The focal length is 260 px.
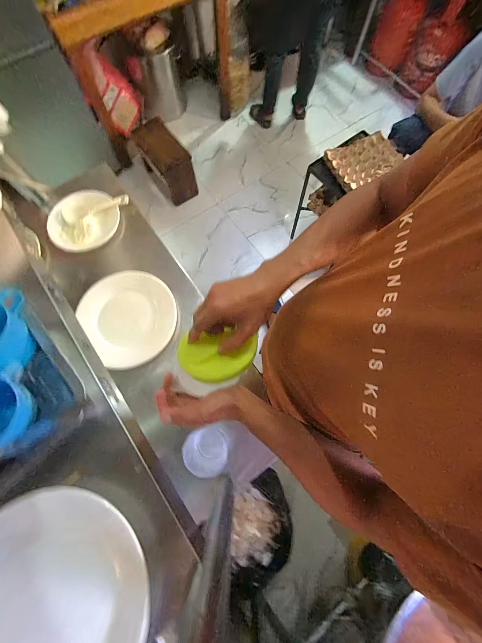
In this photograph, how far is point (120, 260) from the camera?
783 millimetres

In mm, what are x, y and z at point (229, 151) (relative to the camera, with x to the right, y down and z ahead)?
(-88, -1333, 2026)

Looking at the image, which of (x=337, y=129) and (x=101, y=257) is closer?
(x=101, y=257)

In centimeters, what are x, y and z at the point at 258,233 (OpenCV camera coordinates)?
(12.0, -59.4, 174.1)

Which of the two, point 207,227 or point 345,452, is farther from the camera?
point 207,227

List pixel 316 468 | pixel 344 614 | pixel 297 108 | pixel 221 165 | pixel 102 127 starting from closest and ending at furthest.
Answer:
pixel 316 468 < pixel 344 614 < pixel 102 127 < pixel 221 165 < pixel 297 108

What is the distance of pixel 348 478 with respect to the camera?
0.339 meters

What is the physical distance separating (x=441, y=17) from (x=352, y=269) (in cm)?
262.4

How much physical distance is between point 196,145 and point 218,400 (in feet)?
7.137

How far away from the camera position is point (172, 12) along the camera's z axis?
163.4cm

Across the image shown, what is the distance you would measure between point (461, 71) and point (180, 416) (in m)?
1.683

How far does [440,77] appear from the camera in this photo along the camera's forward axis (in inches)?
42.50

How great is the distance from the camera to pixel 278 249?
1737 millimetres

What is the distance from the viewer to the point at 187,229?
67.76 inches

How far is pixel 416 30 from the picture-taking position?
179.1 cm

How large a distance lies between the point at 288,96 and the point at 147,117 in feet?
3.814

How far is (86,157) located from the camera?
5.836ft

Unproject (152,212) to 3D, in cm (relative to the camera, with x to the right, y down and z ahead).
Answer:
(-62.1, -77.1, 182.0)

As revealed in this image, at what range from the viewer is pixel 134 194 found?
178.6cm

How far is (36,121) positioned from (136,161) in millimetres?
564

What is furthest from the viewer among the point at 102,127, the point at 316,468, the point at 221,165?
the point at 221,165

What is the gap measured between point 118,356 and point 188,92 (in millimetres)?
2364

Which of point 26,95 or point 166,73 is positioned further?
point 166,73
